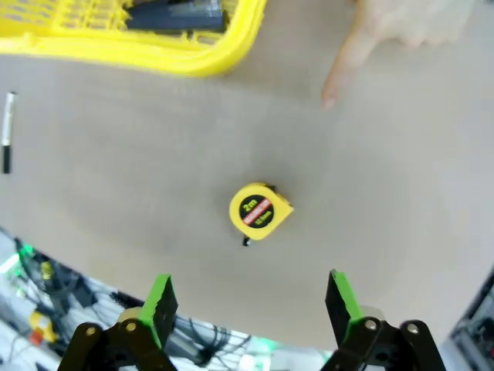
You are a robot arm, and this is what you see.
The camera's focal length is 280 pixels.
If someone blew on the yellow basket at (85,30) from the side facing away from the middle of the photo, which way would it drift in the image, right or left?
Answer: Right.
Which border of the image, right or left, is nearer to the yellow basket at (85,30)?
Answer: Left.
